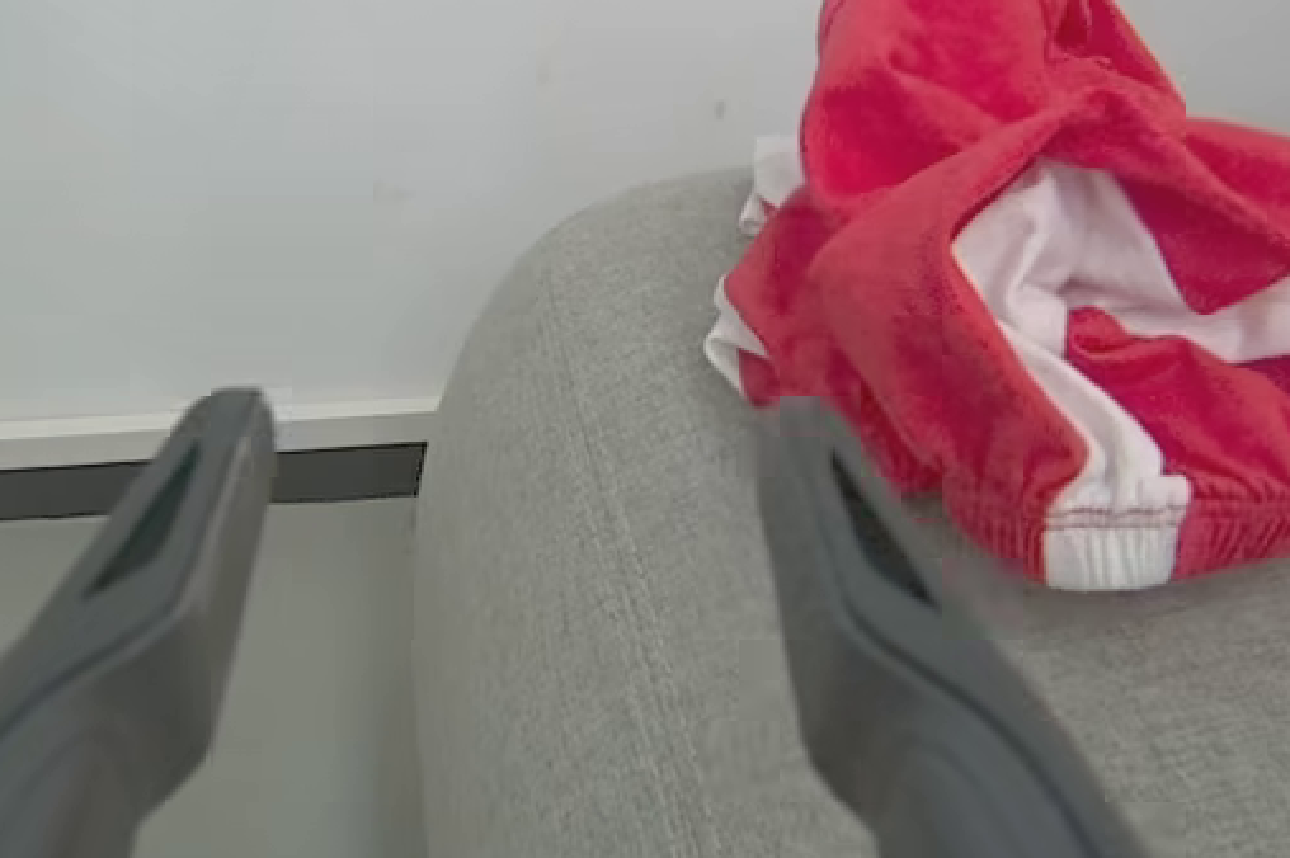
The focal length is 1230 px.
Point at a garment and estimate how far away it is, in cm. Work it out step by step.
Pixel: (1174, 333)
Opposite edges: (1016, 567), (1243, 127)
Size in the image = sqrt((1243 - 1016)**2 + (567 - 127)**2) = 495 px
Real size ~ 9.2 cm
Depth = focal length * real size / size in the image = 1230 * 9.2 / 495 = 22.9 cm
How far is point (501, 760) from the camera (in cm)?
28.3
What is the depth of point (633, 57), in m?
0.612
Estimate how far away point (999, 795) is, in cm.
7.0
